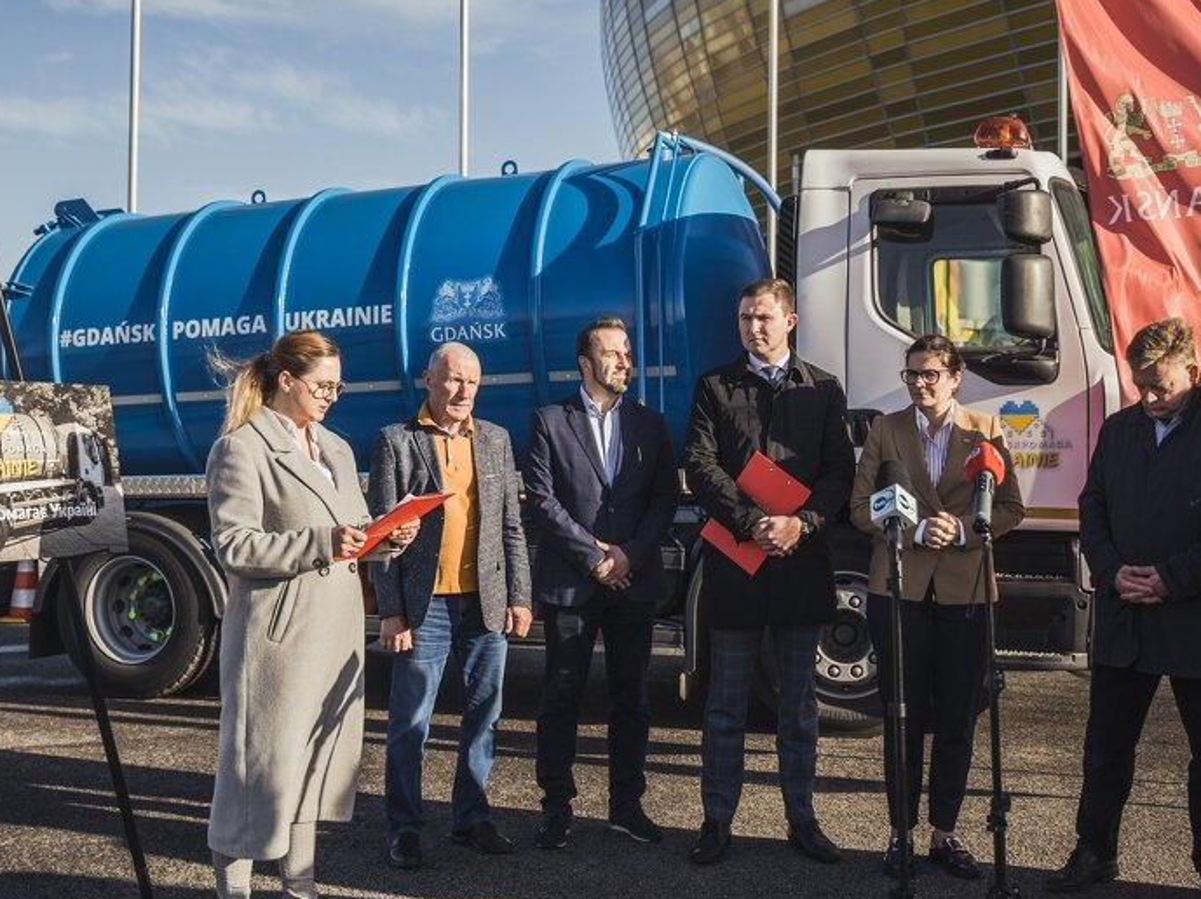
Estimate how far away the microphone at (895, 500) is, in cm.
349.8
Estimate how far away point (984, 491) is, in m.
3.723
